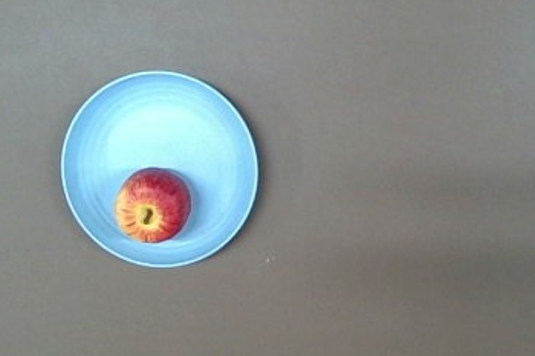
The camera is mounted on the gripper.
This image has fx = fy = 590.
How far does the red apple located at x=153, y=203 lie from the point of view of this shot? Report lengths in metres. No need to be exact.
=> The depth is 0.56 metres.
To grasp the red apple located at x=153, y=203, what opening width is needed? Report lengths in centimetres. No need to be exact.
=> My estimate is 7 centimetres.
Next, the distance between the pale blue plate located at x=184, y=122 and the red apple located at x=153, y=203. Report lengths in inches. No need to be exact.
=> Close to 4 inches.
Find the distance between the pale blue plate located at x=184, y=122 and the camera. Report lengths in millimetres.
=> Maybe 608 millimetres.
